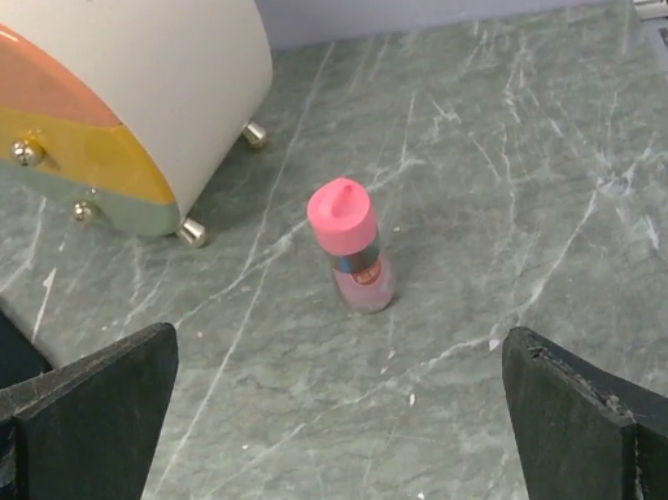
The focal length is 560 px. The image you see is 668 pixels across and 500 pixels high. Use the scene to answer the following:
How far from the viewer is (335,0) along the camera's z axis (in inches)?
24.38

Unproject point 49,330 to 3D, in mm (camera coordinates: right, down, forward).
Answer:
(-256, 73, 517)

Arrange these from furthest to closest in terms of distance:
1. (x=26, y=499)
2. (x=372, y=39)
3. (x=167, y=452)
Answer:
(x=372, y=39) → (x=167, y=452) → (x=26, y=499)

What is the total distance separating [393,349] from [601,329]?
0.513ft

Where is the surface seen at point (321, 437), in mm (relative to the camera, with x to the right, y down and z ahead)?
(-9, 138, 411)

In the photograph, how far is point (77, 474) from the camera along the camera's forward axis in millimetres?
98

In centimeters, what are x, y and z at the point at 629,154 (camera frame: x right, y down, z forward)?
(26.2, -8.5, 48.7)

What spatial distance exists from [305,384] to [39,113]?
0.885 ft

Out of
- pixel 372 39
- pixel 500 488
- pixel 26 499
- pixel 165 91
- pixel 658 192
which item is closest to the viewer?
pixel 26 499

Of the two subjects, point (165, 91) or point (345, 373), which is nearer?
point (165, 91)

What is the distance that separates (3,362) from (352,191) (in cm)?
35.3

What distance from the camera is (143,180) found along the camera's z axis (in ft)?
1.363

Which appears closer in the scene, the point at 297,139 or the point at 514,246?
the point at 514,246

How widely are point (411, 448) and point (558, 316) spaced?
150 millimetres

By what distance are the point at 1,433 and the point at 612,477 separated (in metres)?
0.089

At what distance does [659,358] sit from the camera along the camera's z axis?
1.273 ft

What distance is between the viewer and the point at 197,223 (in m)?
0.521

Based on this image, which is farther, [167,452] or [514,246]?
[514,246]

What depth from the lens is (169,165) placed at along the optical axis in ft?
1.363

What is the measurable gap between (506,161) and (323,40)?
0.277m

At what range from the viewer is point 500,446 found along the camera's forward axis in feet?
1.249

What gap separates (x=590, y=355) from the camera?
40.1 centimetres

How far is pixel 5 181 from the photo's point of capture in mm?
641
